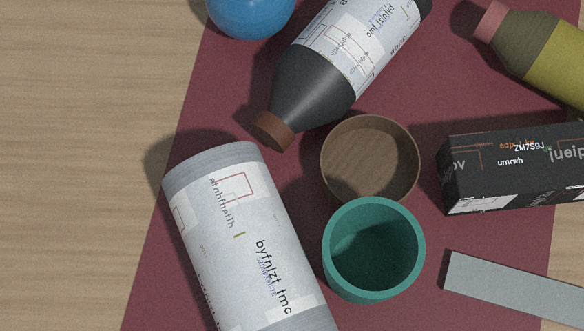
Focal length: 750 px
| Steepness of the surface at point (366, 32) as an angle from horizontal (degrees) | 22 |
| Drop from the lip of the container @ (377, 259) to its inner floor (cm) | 7.1 |
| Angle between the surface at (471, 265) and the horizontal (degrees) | 0 |
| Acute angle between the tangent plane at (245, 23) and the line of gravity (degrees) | 26 |
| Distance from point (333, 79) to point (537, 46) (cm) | 14.5 |
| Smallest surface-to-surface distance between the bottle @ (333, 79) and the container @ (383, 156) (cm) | 0.4 |
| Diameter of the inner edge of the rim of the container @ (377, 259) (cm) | 5.3 |
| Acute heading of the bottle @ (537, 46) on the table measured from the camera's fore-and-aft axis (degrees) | 57 |
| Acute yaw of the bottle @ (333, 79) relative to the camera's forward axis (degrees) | 39 |
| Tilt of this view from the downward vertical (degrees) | 16 |
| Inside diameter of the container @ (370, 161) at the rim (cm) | 6.6 |
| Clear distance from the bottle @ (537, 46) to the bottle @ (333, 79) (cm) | 3.5 |
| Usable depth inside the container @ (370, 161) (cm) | 2.6 |
